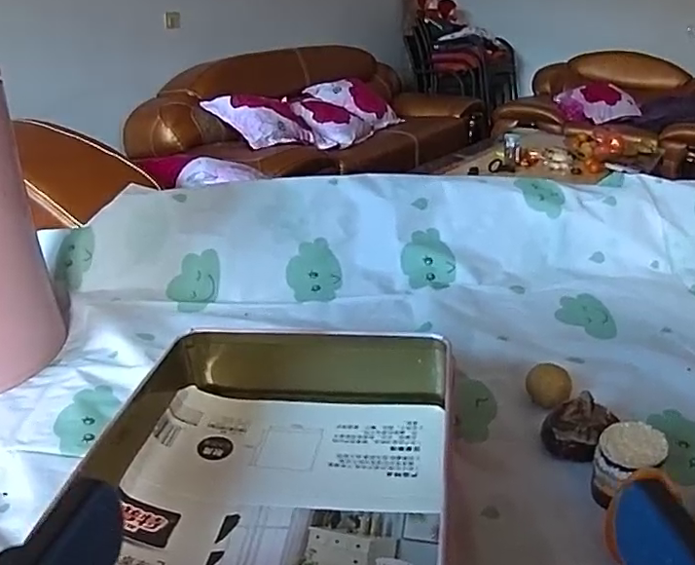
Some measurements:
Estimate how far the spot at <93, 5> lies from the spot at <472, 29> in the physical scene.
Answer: 2.77 meters
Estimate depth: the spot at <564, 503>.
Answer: 0.25 meters
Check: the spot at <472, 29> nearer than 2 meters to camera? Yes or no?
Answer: No
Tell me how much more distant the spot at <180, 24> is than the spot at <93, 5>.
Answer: 0.44 meters
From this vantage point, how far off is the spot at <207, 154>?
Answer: 2.41 meters
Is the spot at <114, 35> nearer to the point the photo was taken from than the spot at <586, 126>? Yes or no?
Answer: Yes
